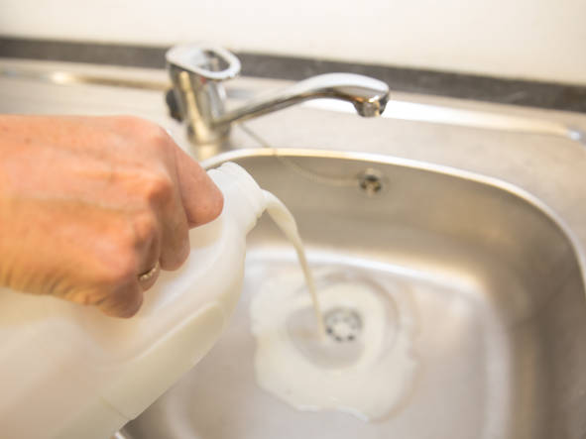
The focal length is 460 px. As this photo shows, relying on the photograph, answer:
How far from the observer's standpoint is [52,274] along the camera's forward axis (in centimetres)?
25

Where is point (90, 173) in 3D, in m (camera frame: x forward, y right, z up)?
(0.26, -0.11, 0.03)

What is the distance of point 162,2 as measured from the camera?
669mm

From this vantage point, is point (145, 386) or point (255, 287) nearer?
point (145, 386)

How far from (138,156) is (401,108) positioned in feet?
1.48

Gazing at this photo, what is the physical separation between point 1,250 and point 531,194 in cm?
54

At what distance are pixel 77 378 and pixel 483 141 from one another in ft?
1.74

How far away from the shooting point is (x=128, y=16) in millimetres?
701

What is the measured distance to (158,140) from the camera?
11.5 inches

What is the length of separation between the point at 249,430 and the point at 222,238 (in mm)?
304

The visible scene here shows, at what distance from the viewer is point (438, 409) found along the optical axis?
56cm

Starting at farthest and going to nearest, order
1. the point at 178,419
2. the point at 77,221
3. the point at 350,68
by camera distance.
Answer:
1. the point at 350,68
2. the point at 178,419
3. the point at 77,221

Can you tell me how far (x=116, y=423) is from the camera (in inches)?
14.2

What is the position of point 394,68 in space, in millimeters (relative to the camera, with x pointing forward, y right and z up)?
(654, 145, 215)

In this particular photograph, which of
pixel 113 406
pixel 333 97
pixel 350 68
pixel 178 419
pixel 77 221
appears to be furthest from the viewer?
pixel 350 68

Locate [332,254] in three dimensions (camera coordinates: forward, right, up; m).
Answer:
(0.71, 0.06, -0.05)

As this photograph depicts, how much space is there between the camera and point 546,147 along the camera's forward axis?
587 mm

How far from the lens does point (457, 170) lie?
57cm

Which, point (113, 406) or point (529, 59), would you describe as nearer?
point (113, 406)

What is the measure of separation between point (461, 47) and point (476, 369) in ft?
1.37

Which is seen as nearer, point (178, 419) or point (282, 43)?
point (178, 419)

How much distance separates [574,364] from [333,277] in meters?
0.32

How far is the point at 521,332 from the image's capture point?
57 centimetres
